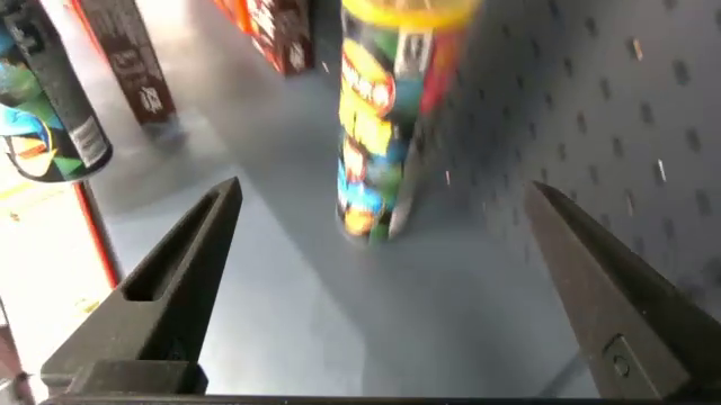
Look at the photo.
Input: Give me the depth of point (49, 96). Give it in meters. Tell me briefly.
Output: The range from the camera to point (49, 96) is 0.249 metres.
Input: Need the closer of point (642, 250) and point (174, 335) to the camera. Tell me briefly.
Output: Between point (174, 335) and point (642, 250), the nearer to the camera turns out to be point (174, 335).
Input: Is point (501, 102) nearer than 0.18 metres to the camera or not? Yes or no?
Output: No.
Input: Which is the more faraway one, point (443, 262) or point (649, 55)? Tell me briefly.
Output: Given point (443, 262) and point (649, 55), the farther one from the lens is point (443, 262).
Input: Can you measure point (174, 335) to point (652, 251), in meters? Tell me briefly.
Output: The distance separating point (174, 335) and point (652, 251) is roughly 0.271 metres.
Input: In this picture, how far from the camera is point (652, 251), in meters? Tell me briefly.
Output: Seen from the camera, point (652, 251) lies at a depth of 0.229 metres.
